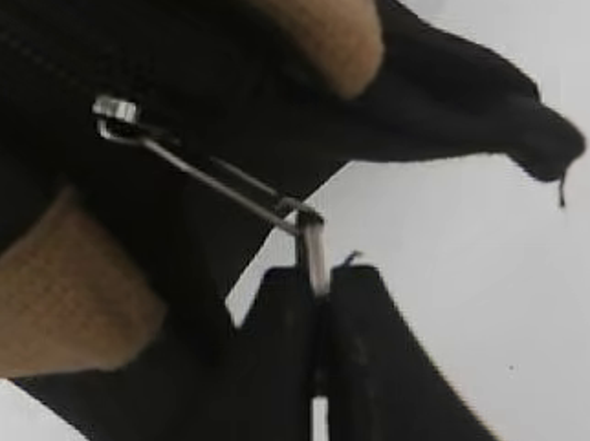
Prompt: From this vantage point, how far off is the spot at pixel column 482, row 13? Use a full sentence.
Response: The distance from the camera to the spot at pixel column 482, row 13 is 30.6 centimetres.

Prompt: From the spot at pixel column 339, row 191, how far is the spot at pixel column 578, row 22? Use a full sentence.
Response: Measured in 3D, the distance from the spot at pixel column 339, row 191 to the spot at pixel column 578, row 22 is 10.4 centimetres.

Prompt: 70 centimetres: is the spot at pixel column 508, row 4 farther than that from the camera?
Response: No

